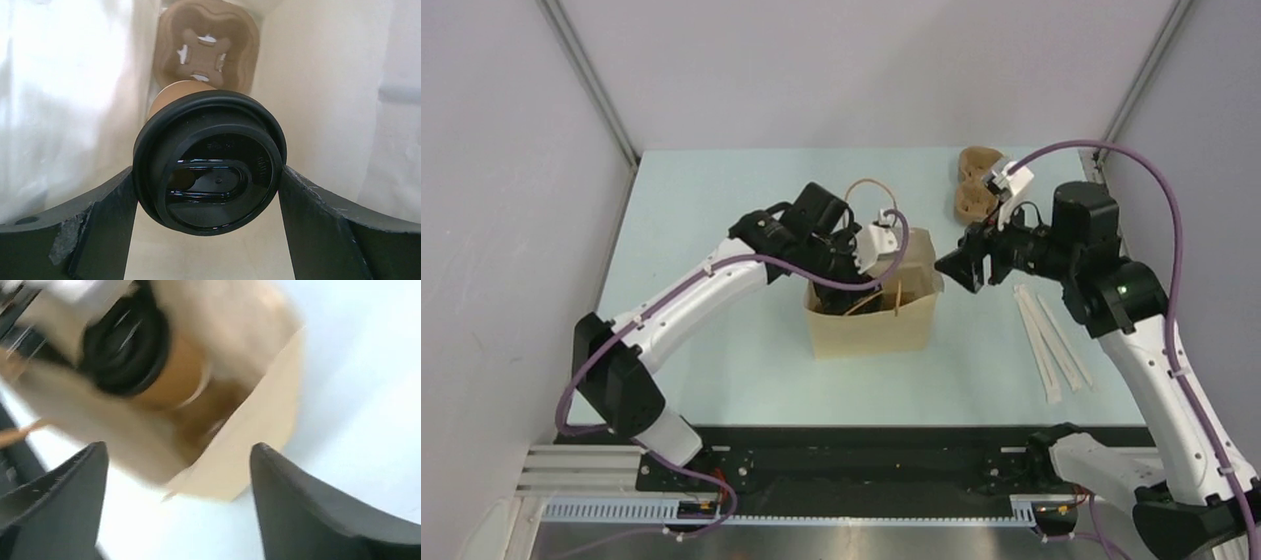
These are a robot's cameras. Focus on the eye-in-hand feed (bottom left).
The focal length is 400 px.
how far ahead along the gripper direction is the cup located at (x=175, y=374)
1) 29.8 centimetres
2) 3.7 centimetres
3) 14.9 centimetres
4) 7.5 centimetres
3
